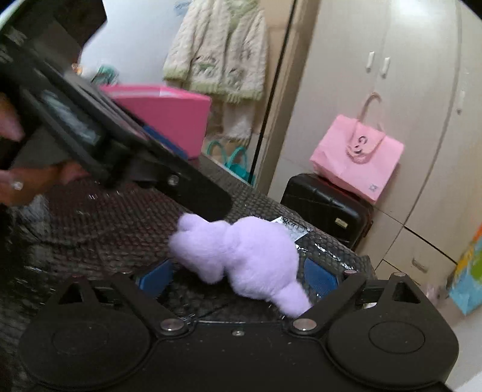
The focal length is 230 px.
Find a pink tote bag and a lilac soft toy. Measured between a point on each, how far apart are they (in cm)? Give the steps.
Pink tote bag: at (355, 155), depth ≈ 74.7 cm
Lilac soft toy: at (255, 251), depth ≈ 15.0 cm
Offset across the image ≈ 49.1 cm
Depth offset = 74.7 - 15.0 = 59.7 cm
Distance = √(offset across the image² + depth offset²) = √(49.1² + 59.7²) = 77.3 cm
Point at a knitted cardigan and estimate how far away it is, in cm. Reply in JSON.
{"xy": [218, 51], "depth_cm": 91.2}
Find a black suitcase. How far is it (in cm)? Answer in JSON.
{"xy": [337, 211], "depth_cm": 74.5}
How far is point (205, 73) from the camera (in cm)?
94.9
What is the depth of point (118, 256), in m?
0.168
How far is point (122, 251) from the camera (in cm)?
17.3
